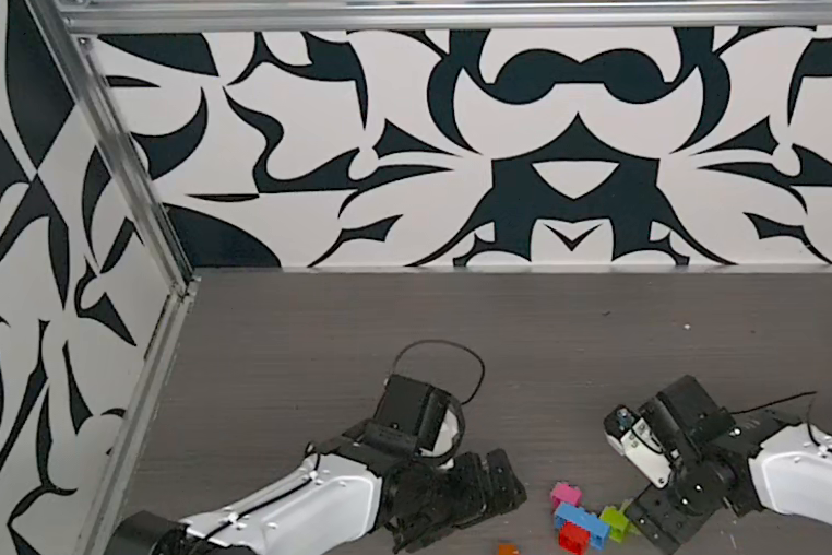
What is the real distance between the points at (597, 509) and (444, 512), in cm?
21.1
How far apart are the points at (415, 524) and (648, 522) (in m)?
0.241
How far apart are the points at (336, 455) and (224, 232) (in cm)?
65.7
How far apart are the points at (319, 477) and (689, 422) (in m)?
0.329
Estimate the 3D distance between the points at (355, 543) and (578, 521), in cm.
35.5
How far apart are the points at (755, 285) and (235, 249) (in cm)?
77.0
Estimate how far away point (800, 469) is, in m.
0.625
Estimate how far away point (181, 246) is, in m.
1.225
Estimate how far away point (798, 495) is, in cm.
63.1
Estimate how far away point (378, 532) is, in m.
0.676
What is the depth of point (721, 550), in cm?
95.0
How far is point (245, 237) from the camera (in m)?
1.217
